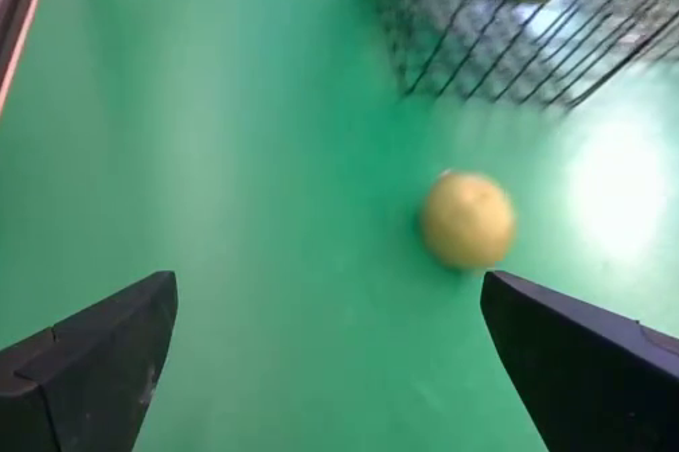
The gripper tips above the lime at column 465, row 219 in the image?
No.
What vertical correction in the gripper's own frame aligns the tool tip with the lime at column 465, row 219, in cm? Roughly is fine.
It's 3 cm down.
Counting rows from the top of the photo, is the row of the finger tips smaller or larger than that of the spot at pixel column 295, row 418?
The row number is smaller for the finger tips.
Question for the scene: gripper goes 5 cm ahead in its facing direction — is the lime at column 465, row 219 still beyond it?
Yes
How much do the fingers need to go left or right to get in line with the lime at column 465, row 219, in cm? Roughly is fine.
8 cm to the right, roughly.
